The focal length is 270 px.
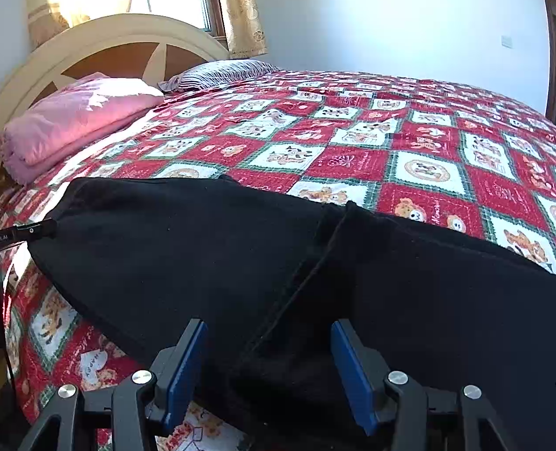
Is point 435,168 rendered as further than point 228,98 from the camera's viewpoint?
No

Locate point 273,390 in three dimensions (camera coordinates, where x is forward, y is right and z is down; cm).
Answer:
(9.9, -0.1, 6.9)

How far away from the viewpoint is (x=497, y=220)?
18.0 centimetres

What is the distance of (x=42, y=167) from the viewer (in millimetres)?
527

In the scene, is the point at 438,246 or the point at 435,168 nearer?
the point at 438,246

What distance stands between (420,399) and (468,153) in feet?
1.184

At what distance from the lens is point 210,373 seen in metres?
0.109

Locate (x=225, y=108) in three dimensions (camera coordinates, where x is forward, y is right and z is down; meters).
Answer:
(0.606, -0.123, -0.288)

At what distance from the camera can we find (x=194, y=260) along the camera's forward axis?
0.169m

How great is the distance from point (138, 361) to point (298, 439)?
0.094 meters

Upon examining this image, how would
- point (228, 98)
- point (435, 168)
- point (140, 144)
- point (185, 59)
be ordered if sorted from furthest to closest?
1. point (185, 59)
2. point (228, 98)
3. point (140, 144)
4. point (435, 168)

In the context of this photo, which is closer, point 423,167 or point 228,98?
point 423,167

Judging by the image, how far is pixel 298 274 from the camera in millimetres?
145

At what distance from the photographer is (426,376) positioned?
9.3 centimetres

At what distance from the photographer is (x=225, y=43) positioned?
5.118ft

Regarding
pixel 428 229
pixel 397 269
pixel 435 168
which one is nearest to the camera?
pixel 397 269

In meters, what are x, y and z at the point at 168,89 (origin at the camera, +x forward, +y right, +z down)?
(1.211, -0.557, -0.729)

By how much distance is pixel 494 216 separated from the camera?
18.5 cm

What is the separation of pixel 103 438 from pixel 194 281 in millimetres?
111

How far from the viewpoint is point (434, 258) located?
0.137m

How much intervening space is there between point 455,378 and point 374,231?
92 millimetres

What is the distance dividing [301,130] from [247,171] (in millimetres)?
164

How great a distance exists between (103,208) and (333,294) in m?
0.249
